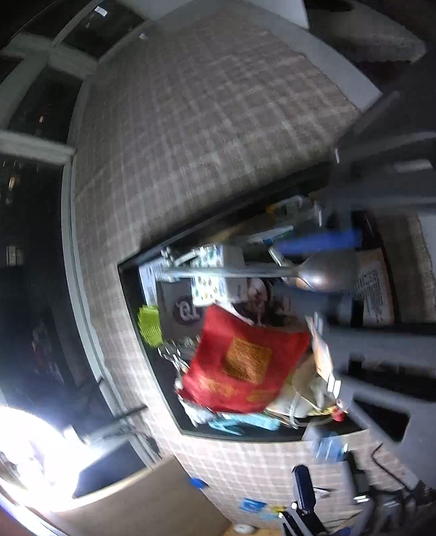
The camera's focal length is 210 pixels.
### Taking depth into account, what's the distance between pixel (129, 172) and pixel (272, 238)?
34 centimetres

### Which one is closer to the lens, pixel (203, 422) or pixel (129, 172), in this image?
Pixel (203, 422)

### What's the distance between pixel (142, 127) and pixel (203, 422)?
58 centimetres

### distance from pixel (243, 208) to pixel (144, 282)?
19 centimetres

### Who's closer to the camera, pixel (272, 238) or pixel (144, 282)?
Pixel (272, 238)

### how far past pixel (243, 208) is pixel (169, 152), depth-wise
10 centimetres

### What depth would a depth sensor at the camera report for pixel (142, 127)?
36 centimetres

